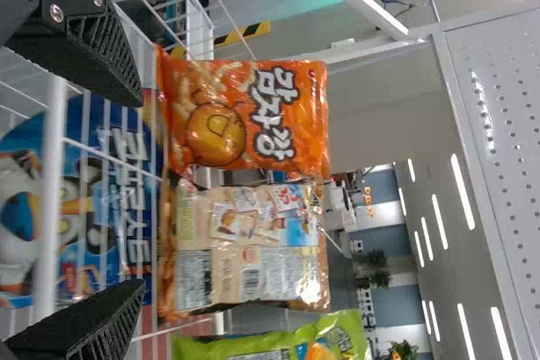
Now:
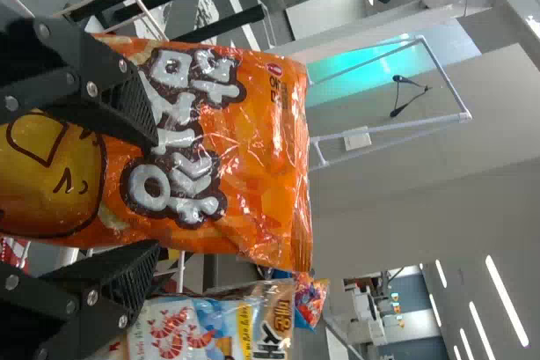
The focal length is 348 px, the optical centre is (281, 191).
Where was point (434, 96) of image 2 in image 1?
[419, 12]
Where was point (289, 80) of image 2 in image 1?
[319, 78]
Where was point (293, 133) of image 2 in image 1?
[321, 111]
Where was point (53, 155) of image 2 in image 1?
[223, 132]
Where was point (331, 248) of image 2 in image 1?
hidden
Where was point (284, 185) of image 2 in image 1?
[318, 141]
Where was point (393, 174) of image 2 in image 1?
[373, 87]
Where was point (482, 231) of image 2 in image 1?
[443, 136]
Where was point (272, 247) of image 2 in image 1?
[314, 170]
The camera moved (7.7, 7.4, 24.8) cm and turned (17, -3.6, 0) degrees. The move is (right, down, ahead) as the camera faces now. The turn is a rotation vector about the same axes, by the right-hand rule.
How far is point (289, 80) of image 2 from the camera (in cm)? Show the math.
Match in image 1: (319, 78)
Lens distortion: small
Corrected for the turn = (319, 78) rotated by (-17, 3.6, 0) degrees = (339, 185)
Shift in y = 185 − 80 = 105 px
Pixels from centre = 185 − 191 = -6 px
Depth = (focal length × move down − pixels from centre × move ahead) / shift = (348 × 7.4 − (-6) × 24.8) / 105 = (2575.2 − (-148.8)) / 105 = 2724 / 105 = 25.9 cm
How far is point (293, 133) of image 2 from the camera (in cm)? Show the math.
Match in image 1: (321, 111)
Lens distortion: small
Corrected for the turn = (321, 111) rotated by (-17, 3.6, 0) degrees = (342, 215)
Shift in y = 215 − 133 = 82 px
Pixels from centre = 215 − 191 = 24 px
Depth = (focal length × move down − pixels from centre × move ahead) / shift = (348 × 7.4 − 24 × 24.8) / 82 = (2575.2 − 595.2) / 82 = 1980 / 82 = 24.1 cm
